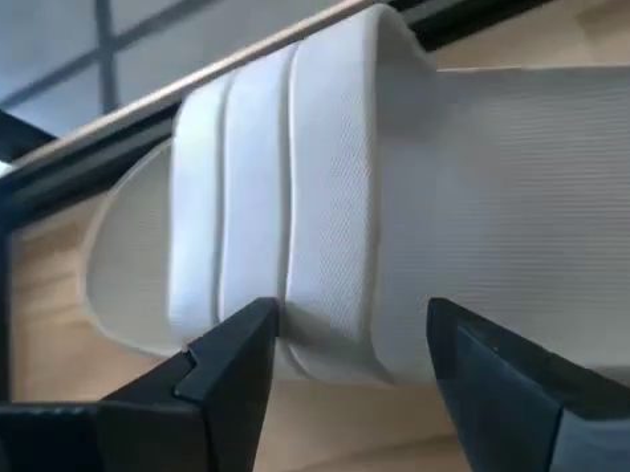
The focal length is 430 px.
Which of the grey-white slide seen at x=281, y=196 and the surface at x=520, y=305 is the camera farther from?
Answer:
Probably the surface at x=520, y=305.
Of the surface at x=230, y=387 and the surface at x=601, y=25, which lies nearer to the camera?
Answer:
The surface at x=230, y=387 is closer.
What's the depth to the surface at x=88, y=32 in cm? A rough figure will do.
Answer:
The camera is 159 centimetres from the surface at x=88, y=32.
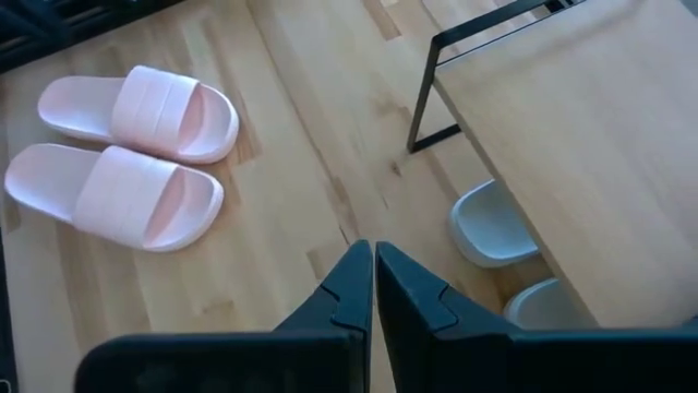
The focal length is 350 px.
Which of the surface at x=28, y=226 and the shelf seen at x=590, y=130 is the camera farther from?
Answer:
Probably the surface at x=28, y=226.
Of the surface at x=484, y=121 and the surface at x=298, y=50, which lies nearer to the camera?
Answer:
The surface at x=484, y=121 is closer.
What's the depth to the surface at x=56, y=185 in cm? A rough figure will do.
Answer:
The camera is 40 centimetres from the surface at x=56, y=185.
